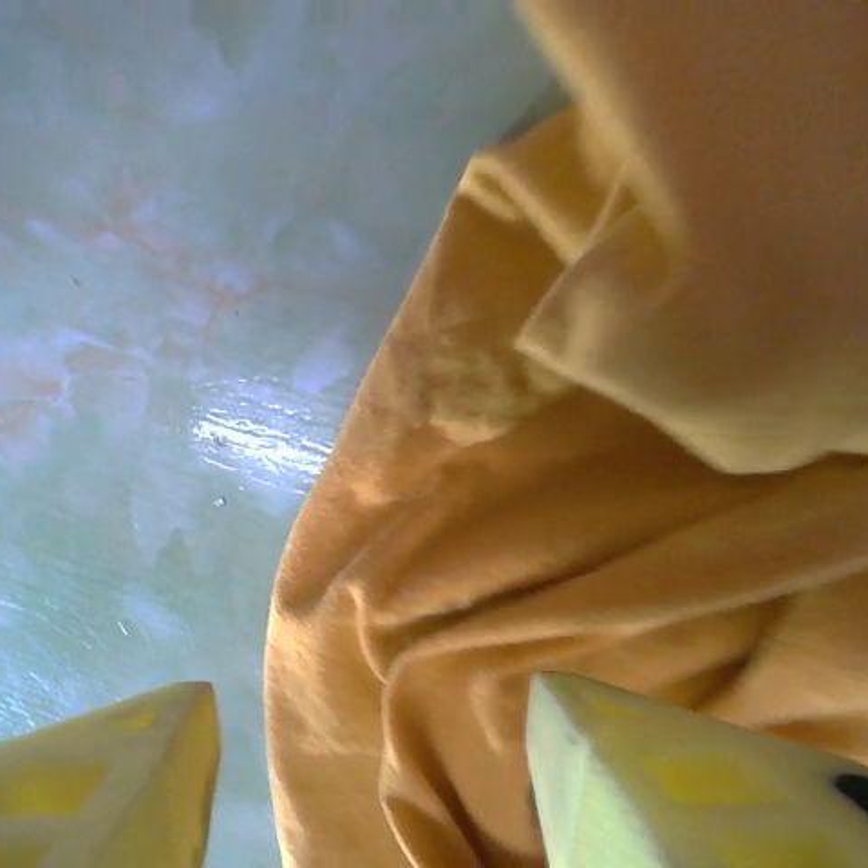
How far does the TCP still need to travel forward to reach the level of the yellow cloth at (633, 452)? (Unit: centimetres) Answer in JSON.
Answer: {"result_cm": 3.5}
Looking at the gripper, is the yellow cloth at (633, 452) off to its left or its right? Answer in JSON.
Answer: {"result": "right"}
